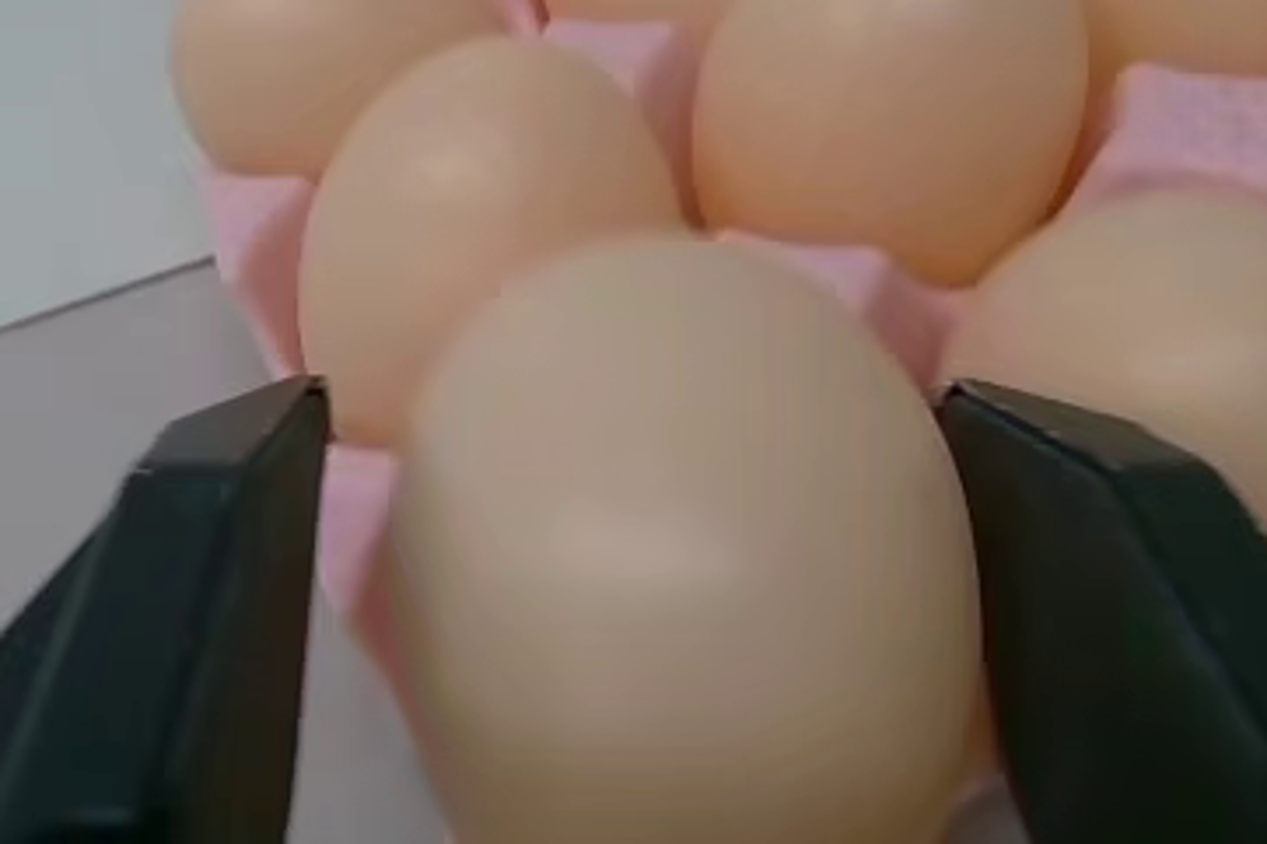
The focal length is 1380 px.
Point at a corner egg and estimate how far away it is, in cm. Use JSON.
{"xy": [684, 597], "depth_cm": 8.2}
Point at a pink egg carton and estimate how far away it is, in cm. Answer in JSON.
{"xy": [1188, 124], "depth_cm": 13.1}
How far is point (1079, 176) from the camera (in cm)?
13.8
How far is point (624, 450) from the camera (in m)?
0.087
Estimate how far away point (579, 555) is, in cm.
8.5
